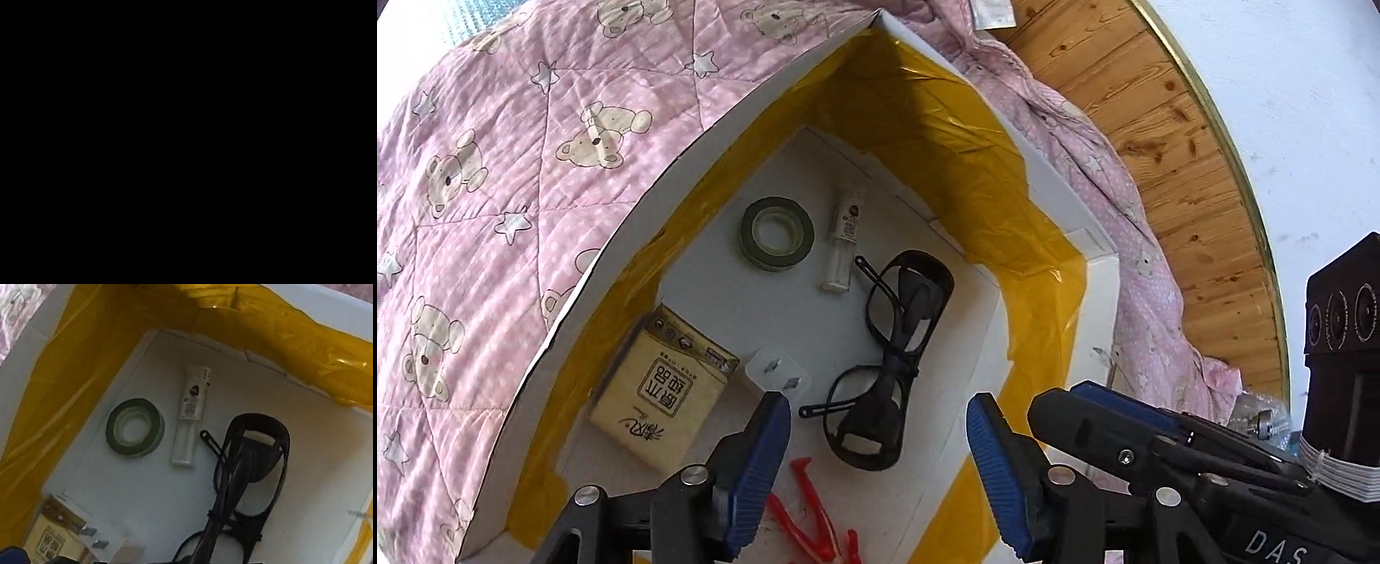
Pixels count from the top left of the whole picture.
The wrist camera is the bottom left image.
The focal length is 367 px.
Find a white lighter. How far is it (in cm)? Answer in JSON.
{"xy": [193, 424], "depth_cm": 27.8}
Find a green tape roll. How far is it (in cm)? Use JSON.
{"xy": [135, 427], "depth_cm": 29.1}
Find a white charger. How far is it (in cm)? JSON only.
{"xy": [113, 548], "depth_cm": 24.1}
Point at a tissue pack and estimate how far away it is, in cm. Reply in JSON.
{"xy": [53, 536], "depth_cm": 27.6}
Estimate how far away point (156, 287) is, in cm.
22.6
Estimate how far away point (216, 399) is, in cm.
27.8
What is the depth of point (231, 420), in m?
0.271
